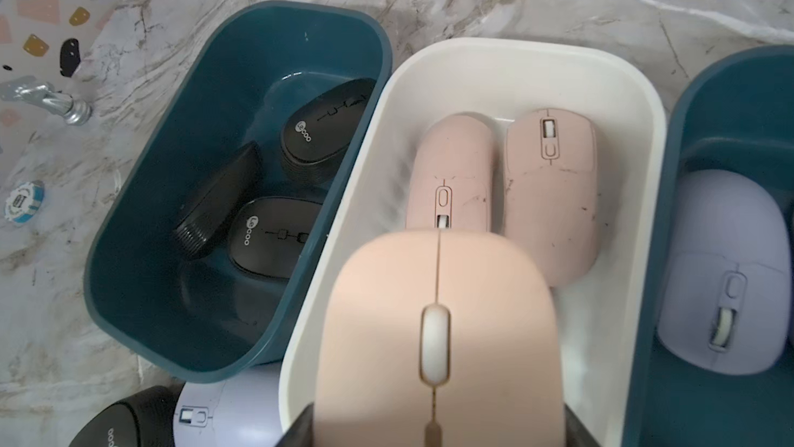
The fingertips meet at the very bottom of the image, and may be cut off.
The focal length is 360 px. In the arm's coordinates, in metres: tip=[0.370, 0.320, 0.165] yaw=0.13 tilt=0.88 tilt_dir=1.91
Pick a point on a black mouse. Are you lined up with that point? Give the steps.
Black mouse: at (270, 228)
Going straight down, the gripper lands at: (439, 425)
Offset right in the picture ≈ -0.148 m
Offset up in the picture ≈ 0.101 m
Picture right, in the arm's axes = (cos(yaw), sin(yaw)) = (cos(0.13), sin(0.13)) = (0.992, 0.130)
Picture up, in the arm's axes = (-sin(yaw), cos(yaw)) = (-0.130, 0.992)
Move = offset right × picture right + offset up × picture up = -0.148 × (0.992, 0.130) + 0.101 × (-0.130, 0.992) = (-0.160, 0.081) m
New position = tip + move = (0.370, 0.320) + (-0.160, 0.081) = (0.210, 0.401) m
Length of the move = √((-0.160)² + 0.081²) = 0.179 m
Lined up (within 0.02 m)? 0.179 ≥ 0.02, so no
